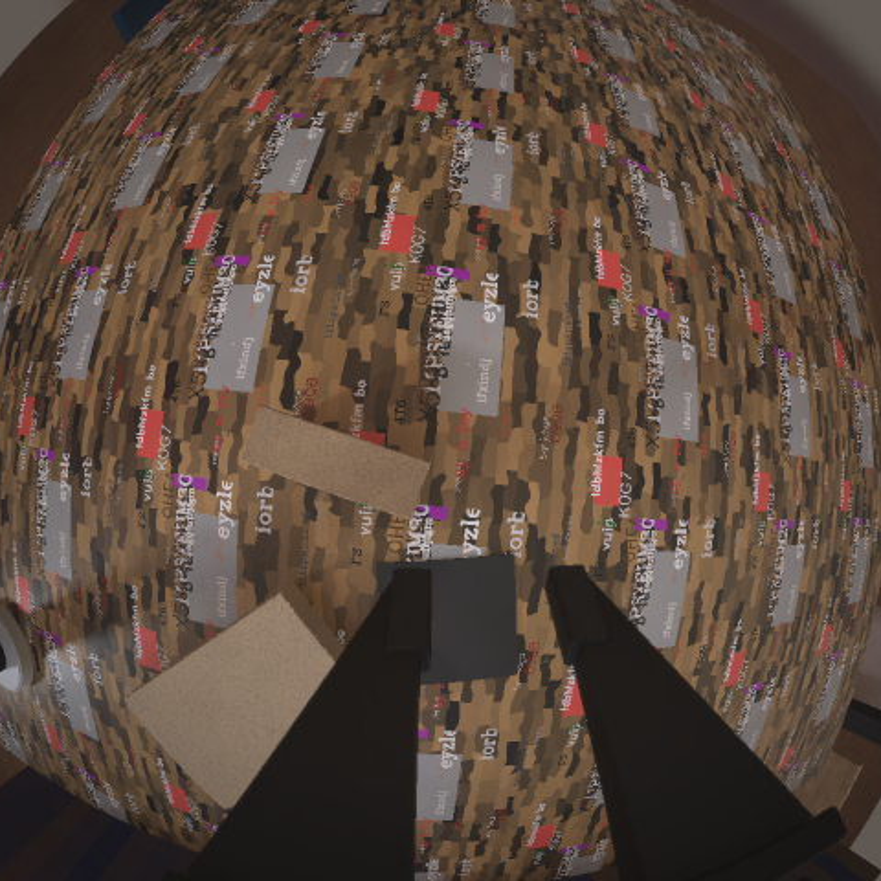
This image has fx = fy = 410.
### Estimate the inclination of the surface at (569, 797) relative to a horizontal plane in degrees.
0

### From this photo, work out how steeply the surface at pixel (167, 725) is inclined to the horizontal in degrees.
0

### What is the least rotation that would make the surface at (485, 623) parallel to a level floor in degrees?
0

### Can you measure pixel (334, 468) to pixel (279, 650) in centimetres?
12

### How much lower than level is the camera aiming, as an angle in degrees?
83

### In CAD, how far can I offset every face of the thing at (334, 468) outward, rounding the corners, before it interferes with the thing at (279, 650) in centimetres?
7

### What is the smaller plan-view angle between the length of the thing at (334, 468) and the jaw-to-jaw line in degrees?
18

